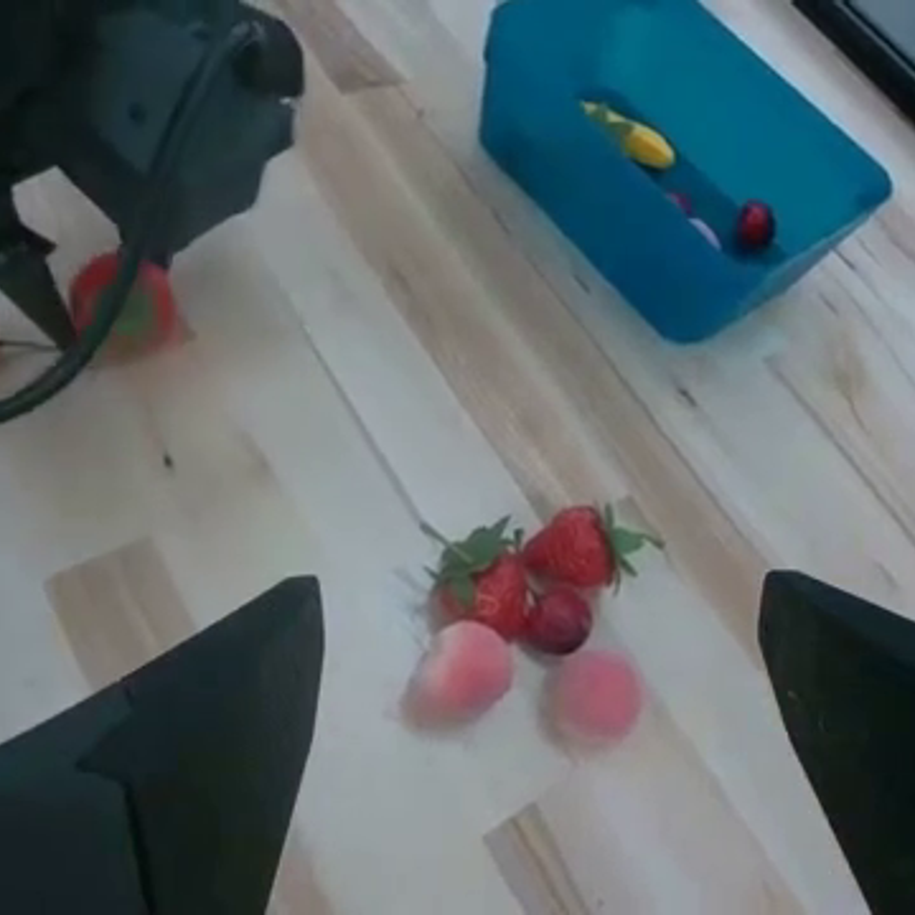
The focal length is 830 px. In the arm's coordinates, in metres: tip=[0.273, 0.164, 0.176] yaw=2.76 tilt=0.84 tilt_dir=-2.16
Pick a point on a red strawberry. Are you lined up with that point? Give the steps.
Red strawberry: pixel (578, 550)
Where the gripper would land, going straight down: (362, 766)
Error right in the picture ≈ 0.074 m
Error up in the picture ≈ 0.077 m
Picture right, in the arm's axes = (cos(yaw), sin(yaw)) = (cos(2.76), sin(2.76)) = (-0.928, 0.372)
Picture up, in the arm's axes = (-sin(yaw), cos(yaw)) = (-0.372, -0.928)
Move = error right × picture right + error up × picture up = 0.074 × (-0.928, 0.372) + 0.077 × (-0.372, -0.928) = (-0.097, -0.044) m
Goal = tip + move = (0.273, 0.164) + (-0.097, -0.044) = (0.176, 0.120) m
Length of the move = √((-0.097)² + (-0.044)²) = 0.107 m
Lined up (within 0.02 m)? 0.107 ≥ 0.02, so no
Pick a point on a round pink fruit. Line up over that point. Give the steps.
Round pink fruit: pixel (596, 682)
Where the gripper would land, going straight down: (362, 766)
Error right in the picture ≈ 0.079 m
Error up in the picture ≈ 0.028 m
Picture right, in the arm's axes = (cos(yaw), sin(yaw)) = (cos(2.76), sin(2.76)) = (-0.928, 0.372)
Picture up, in the arm's axes = (-sin(yaw), cos(yaw)) = (-0.372, -0.928)
Move = error right × picture right + error up × picture up = 0.079 × (-0.928, 0.372) + 0.028 × (-0.372, -0.928) = (-0.084, 0.003) m
Goal = tip + move = (0.273, 0.164) + (-0.084, 0.003) = (0.189, 0.167) m
Length of the move = √((-0.084)² + 0.003²) = 0.084 m
Already lined up (within 0.02 m)? 0.084 ≥ 0.02, so no
